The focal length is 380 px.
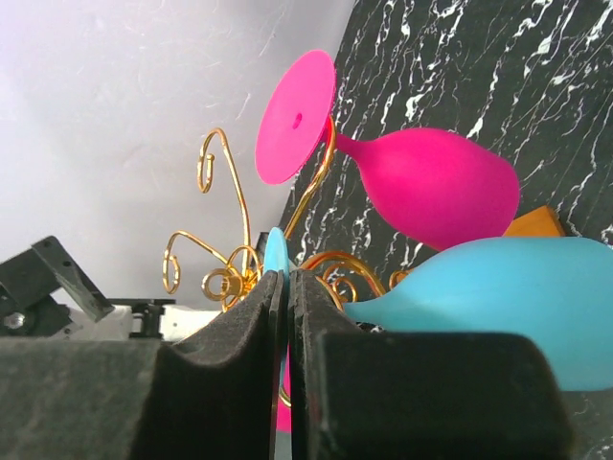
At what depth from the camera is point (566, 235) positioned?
380mm

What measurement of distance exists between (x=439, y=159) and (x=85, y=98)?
62.8 cm

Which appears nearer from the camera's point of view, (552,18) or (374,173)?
(374,173)

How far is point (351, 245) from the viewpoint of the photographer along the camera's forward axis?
0.649 metres

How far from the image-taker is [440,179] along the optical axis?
8.97 inches

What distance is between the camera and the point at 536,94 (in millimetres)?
423

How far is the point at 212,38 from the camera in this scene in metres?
0.673

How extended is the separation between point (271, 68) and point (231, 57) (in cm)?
8.3

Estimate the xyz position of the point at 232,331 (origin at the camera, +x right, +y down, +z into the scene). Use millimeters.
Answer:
(-17, 21, 83)

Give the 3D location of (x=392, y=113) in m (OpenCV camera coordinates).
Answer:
(0.138, -0.194, 0.609)

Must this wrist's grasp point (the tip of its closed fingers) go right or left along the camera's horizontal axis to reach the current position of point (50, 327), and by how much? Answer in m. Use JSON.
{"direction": "left", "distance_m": 0.249}

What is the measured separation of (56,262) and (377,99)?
52.6 cm

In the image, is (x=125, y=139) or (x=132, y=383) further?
(x=125, y=139)

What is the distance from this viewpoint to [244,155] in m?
0.799

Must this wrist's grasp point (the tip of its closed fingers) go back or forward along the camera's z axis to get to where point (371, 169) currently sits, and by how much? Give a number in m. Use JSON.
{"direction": "forward", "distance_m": 0.083}

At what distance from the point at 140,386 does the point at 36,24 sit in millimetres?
730

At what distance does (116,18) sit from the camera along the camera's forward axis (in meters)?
0.597

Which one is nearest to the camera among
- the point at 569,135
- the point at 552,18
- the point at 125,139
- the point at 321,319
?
the point at 321,319

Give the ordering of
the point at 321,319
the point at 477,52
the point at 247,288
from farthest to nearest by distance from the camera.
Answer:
the point at 477,52 > the point at 247,288 > the point at 321,319

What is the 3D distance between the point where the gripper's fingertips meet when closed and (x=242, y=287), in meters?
0.109

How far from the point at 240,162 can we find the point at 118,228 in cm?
27.9

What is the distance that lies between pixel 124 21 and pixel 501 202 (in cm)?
64.2

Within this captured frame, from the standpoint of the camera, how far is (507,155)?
17.43 inches

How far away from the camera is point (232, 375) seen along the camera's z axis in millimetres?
56

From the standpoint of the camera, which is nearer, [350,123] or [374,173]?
[374,173]

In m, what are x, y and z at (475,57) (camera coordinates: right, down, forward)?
(0.223, -0.232, 0.494)

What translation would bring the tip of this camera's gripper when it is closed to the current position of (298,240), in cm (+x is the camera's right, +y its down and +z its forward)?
(-1.0, -0.3, 63.9)
